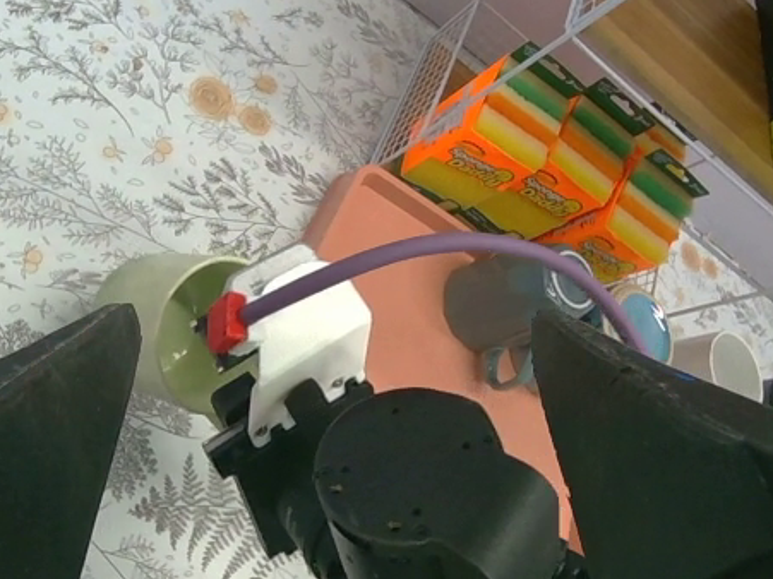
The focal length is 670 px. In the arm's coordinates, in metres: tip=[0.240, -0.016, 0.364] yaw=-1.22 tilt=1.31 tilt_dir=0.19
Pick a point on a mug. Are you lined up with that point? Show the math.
Mug: at (156, 324)
Going straight down, the gripper lands at: (48, 445)
Error right in the picture: about 0.019 m
Error up in the picture: about 0.049 m
Picture right, in the arm's axes = (cos(yaw), sin(yaw)) = (cos(-1.22), sin(-1.22)) = (0.344, -0.939)
Picture up, in the arm's axes = (-sin(yaw), cos(yaw)) = (0.939, 0.344)
Move = error right * picture right + error up * picture up = 0.019 * (0.344, -0.939) + 0.049 * (0.939, 0.344) = (0.053, -0.001) m
New position = tip + move = (0.240, -0.016) + (0.053, -0.001) = (0.293, -0.017) m
Length of the move = sqrt(0.053^2 + (-0.001)^2) = 0.053 m
Lined up (within 0.02 m)? 0.053 >= 0.02, so no
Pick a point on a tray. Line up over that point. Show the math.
Tray: at (379, 206)
Going straight down, the gripper lands at: (48, 445)
Error right in the picture: about 0.236 m
Error up in the picture: about 0.215 m
Picture right, in the arm's axes = (cos(yaw), sin(yaw)) = (cos(-1.22), sin(-1.22)) = (0.344, -0.939)
Picture up, in the arm's axes = (-sin(yaw), cos(yaw)) = (0.939, 0.344)
Move = error right * picture right + error up * picture up = 0.236 * (0.344, -0.939) + 0.215 * (0.939, 0.344) = (0.283, -0.148) m
New position = tip + move = (0.240, -0.016) + (0.283, -0.148) = (0.523, -0.164) m
Length of the move = sqrt(0.283^2 + (-0.148)^2) = 0.319 m
Lined up already (within 0.02 m)? 0.319 >= 0.02, so no
